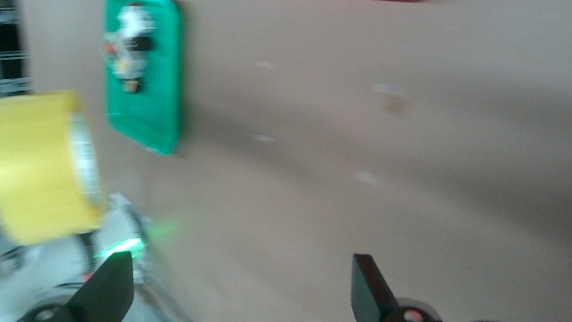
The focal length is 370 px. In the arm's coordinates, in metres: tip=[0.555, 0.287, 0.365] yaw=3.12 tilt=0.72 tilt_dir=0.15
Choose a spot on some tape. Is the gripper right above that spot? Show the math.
Tape: pixel (36, 153)
Going straight down, the gripper lands at: (464, 120)
Offset right in the image ~ -0.178 m
Offset up in the image ~ 0.021 m (as if seen from straight overhead; perspective puts the point's pixel below the landing spot)
Image right, in the arm's axes = (cos(yaw), sin(yaw)) = (cos(3.12), sin(3.12)) = (-1.000, 0.022)
Image up, in the arm's axes = (-sin(yaw), cos(yaw)) = (-0.022, -1.000)
Move = offset right * image right + offset up * image up = -0.178 * (-1.000, 0.022) + 0.021 * (-0.022, -1.000) = (0.178, -0.025) m
New position = tip + move = (0.555, 0.287) + (0.178, -0.025) = (0.733, 0.262) m
Length of the move = sqrt(0.178**2 + (-0.025)**2) = 0.180 m
Lined up (within 0.02 m)? 0.180 >= 0.02, so no
